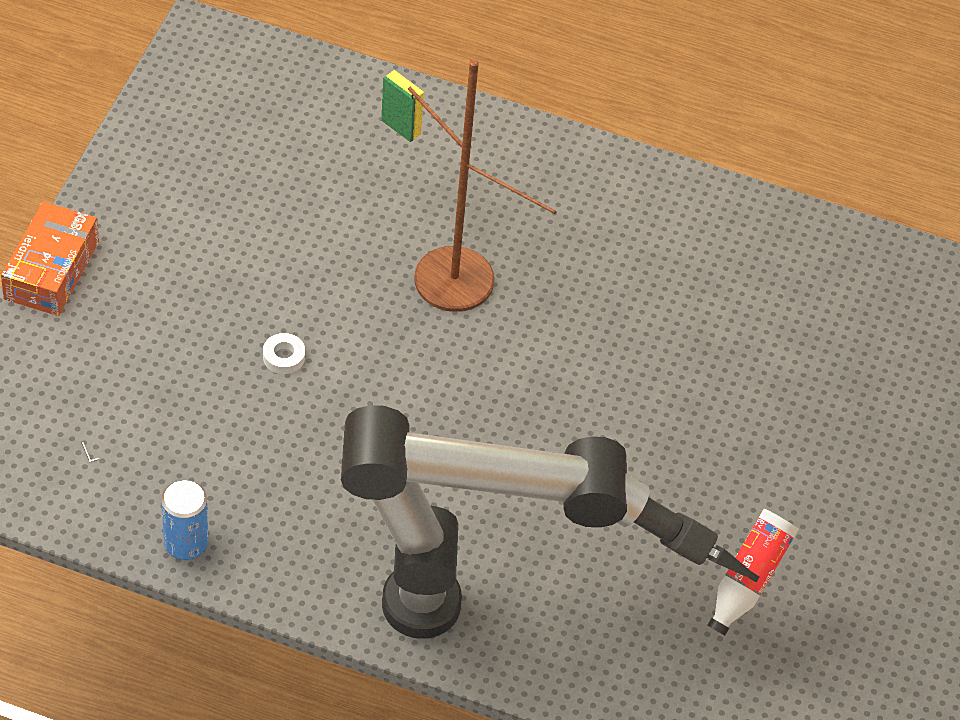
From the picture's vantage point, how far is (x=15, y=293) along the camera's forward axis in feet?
14.414

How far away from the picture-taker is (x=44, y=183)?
18.985 feet

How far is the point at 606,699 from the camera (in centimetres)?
405.7

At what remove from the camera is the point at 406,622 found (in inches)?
160.35

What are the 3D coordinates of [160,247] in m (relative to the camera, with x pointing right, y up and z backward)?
(-0.513, 0.181, -4.500)

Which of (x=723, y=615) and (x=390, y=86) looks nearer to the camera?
(x=723, y=615)

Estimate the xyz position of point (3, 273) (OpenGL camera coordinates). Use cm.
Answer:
(-74.3, 13.5, -436.9)

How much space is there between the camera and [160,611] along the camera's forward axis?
17.047 ft

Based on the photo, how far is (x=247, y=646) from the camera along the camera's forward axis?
5.163m

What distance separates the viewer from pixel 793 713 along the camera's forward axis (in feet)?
13.331

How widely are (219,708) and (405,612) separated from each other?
1097 millimetres

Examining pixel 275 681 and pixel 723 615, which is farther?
pixel 275 681

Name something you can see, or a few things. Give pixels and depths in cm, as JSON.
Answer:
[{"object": "box", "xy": [50, 258], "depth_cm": 439.2}]

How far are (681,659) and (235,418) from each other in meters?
0.784

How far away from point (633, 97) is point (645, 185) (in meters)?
1.419

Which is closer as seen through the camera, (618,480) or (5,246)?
(618,480)

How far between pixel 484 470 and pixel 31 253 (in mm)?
951

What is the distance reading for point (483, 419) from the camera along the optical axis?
14.236 ft
